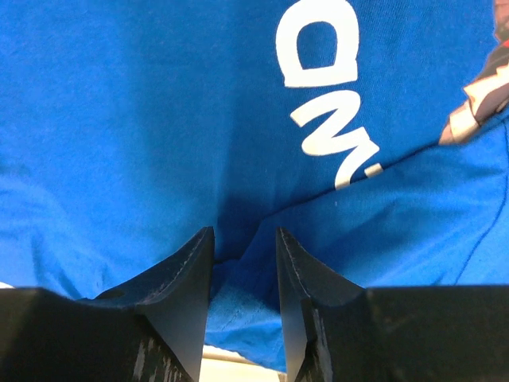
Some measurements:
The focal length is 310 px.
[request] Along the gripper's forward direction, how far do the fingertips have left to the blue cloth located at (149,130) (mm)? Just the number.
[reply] 22
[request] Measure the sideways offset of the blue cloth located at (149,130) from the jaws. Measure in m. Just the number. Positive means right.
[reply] -0.038
